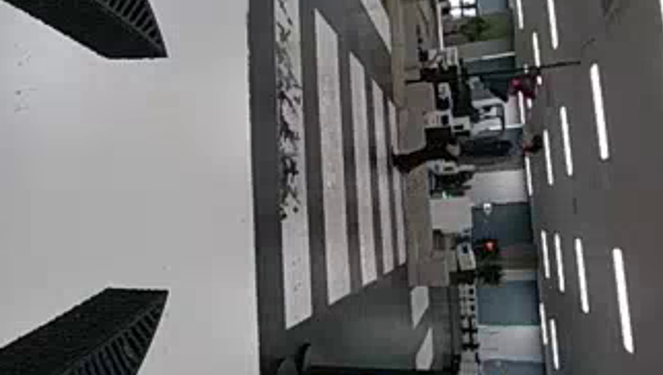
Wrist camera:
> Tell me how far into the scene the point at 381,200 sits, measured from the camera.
That's 5131 millimeters.
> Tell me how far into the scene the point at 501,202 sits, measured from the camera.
That's 13109 millimeters.
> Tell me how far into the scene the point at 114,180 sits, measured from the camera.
That's 445 millimeters.
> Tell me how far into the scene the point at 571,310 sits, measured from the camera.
That's 8893 millimeters.
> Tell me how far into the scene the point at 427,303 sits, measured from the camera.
That's 8105 millimeters.
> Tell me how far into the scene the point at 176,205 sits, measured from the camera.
That's 532 millimeters.
